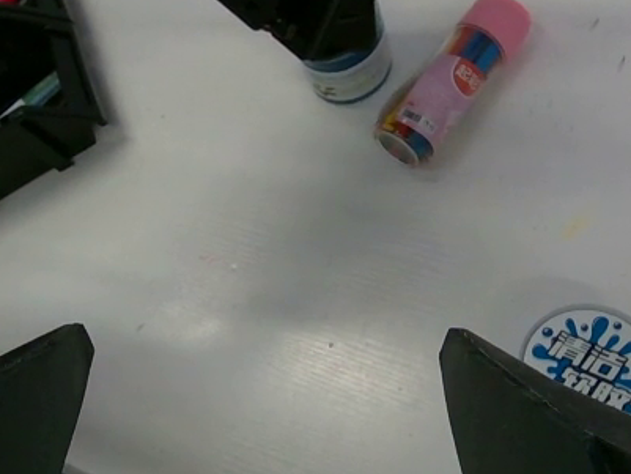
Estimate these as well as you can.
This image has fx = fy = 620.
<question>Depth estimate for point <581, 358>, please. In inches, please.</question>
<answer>11.7</answer>
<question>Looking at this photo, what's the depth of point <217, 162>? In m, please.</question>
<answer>0.481</answer>
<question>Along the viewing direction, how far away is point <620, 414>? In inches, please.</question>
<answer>3.6</answer>
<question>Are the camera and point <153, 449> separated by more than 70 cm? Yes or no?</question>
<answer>no</answer>
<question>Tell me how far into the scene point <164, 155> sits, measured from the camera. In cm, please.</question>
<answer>49.9</answer>
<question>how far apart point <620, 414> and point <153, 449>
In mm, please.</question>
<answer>376</answer>
